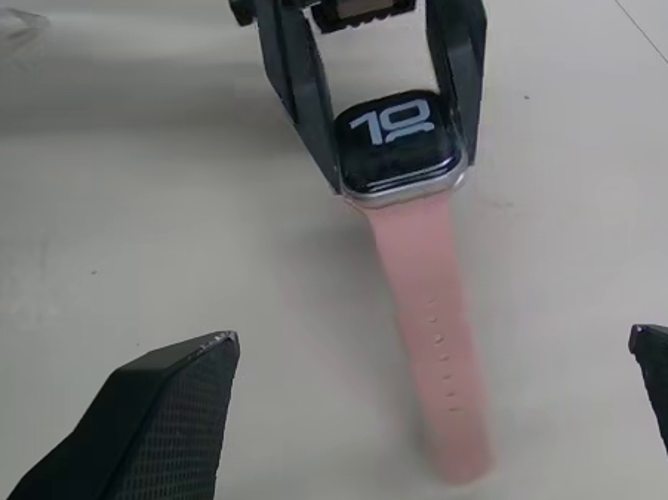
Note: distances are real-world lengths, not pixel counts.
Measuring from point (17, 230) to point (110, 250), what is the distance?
0.127 ft

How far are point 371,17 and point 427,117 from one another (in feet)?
0.185

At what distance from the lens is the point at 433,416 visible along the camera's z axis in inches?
8.06

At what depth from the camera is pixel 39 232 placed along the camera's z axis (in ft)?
0.807

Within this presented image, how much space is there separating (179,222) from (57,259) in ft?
0.162

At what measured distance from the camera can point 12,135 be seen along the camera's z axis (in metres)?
0.277

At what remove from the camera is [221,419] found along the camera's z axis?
0.094 m

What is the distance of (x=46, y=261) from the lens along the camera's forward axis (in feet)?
0.781

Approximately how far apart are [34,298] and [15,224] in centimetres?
3.9

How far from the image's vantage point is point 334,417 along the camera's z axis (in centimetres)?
20.5

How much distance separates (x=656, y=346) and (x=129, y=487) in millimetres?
81

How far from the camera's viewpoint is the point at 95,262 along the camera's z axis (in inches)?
9.42

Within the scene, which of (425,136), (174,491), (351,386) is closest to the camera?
(174,491)

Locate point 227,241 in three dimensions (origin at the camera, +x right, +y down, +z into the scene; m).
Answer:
(-0.043, -0.003, 0.246)

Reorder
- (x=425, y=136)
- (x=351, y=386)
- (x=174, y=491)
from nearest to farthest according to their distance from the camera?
(x=174, y=491) → (x=425, y=136) → (x=351, y=386)

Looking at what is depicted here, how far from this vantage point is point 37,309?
8.84 inches

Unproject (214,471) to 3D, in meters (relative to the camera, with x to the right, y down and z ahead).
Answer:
(-0.018, 0.034, 0.087)

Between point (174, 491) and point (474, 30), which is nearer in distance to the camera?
point (174, 491)

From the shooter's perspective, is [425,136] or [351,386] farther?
[351,386]

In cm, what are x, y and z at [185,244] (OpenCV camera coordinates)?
(-6.0, -0.2, 24.5)

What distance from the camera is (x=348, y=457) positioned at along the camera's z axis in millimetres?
198
